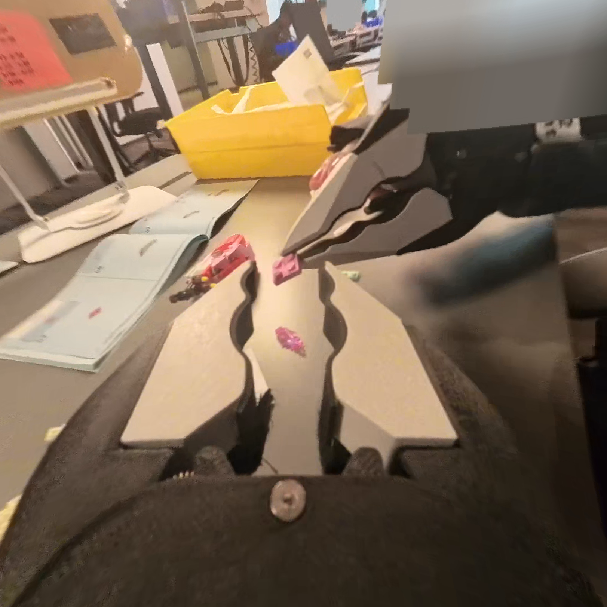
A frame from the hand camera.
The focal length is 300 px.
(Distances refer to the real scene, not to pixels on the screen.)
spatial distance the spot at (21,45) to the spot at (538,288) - 0.62 m
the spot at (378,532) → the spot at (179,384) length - 0.05 m
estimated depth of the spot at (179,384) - 0.07 m
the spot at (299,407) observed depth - 0.19 m
